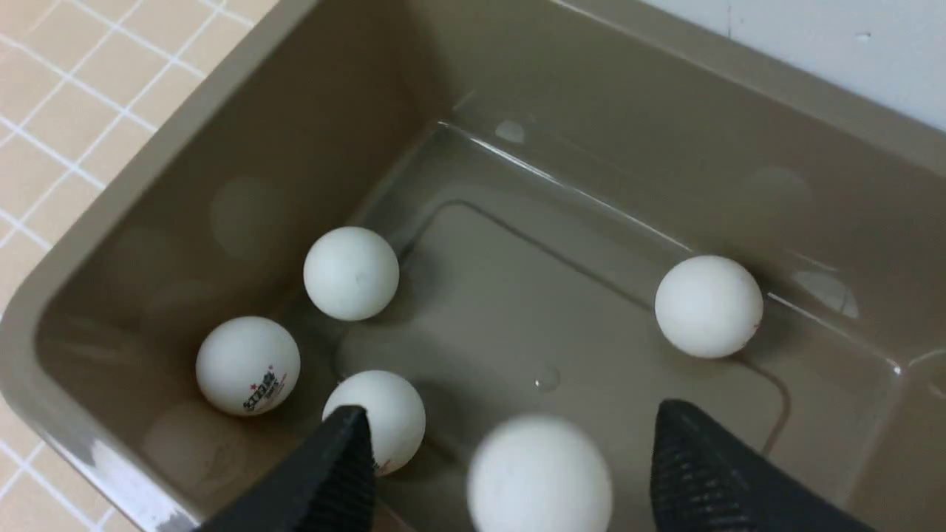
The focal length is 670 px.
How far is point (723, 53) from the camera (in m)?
0.225
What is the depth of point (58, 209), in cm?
34.4
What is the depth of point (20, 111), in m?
0.371
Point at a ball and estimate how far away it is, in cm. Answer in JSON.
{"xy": [707, 301], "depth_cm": 25.1}
